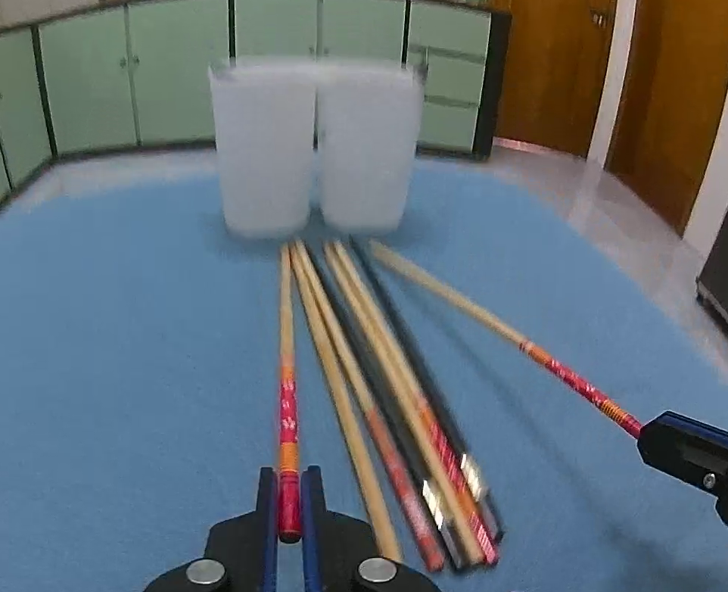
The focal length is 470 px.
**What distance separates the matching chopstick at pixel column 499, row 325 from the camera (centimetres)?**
27.3 centimetres.

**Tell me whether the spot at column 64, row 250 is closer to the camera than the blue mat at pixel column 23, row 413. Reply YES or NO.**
NO.

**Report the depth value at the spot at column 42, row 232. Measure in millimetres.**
329 millimetres.

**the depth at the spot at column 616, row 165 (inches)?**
101.8 inches.

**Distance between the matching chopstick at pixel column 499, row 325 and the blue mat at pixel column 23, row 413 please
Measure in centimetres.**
27.0 centimetres.

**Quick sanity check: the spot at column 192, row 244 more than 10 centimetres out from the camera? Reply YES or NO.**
YES.

